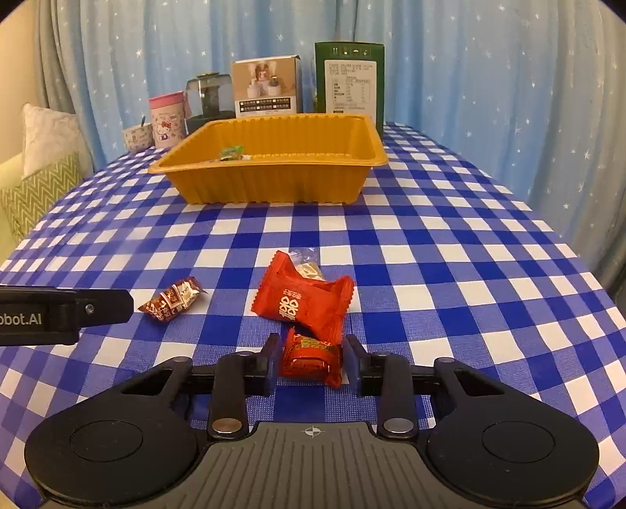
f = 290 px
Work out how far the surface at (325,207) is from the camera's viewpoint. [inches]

around 12.7 in

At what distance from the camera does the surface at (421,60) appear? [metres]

around 0.631 m

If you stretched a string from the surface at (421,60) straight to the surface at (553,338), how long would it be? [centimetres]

around 81.1 cm

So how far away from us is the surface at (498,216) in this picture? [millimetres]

around 308 mm

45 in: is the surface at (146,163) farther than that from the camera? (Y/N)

N

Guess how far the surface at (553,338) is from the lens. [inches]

around 6.5 in

